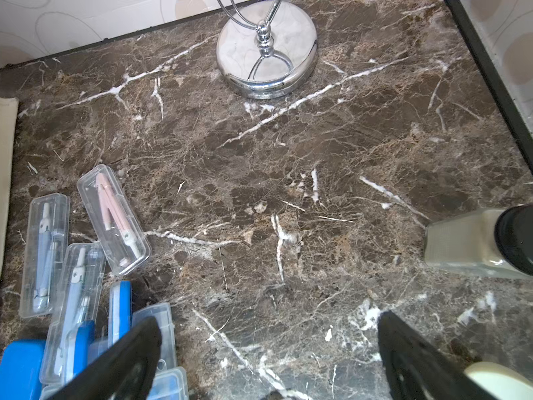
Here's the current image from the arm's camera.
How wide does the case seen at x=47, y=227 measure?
I'd put it at 4.9 cm.
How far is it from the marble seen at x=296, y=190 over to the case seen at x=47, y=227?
Close to 32.1 cm.
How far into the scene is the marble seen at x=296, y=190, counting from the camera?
Close to 27.1 cm.
